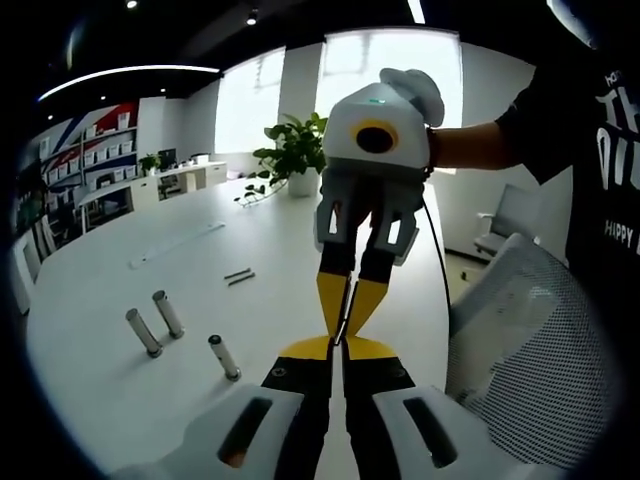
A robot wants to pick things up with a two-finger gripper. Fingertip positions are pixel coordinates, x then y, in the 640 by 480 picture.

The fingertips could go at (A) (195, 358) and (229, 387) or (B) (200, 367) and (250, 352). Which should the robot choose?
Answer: B

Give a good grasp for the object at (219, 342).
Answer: [[208, 346], [243, 371]]

